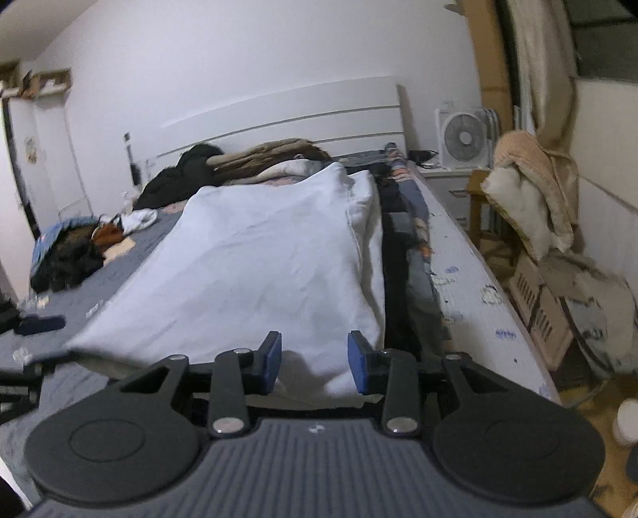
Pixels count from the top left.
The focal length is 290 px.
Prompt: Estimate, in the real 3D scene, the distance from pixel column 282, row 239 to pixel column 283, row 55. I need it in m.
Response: 1.83

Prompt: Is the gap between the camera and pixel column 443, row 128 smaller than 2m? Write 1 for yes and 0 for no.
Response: 1

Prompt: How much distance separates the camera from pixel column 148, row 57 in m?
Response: 1.56

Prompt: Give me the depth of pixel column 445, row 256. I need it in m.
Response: 0.64

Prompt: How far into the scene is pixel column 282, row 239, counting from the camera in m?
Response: 0.23

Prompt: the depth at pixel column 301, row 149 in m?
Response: 1.58

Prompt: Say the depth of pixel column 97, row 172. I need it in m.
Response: 2.12

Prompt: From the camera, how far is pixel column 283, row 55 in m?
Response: 1.50

